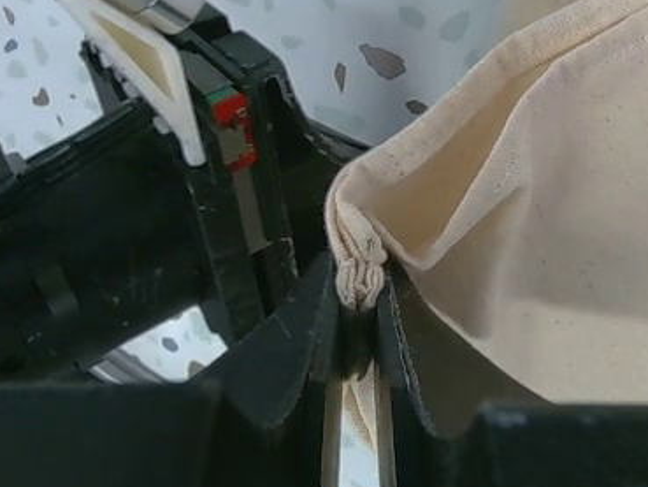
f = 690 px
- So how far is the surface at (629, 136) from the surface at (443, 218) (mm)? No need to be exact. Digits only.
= 49
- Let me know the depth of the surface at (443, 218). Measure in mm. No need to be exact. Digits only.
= 174
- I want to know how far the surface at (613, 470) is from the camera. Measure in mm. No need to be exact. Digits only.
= 32
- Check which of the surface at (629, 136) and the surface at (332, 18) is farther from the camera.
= surface at (332, 18)
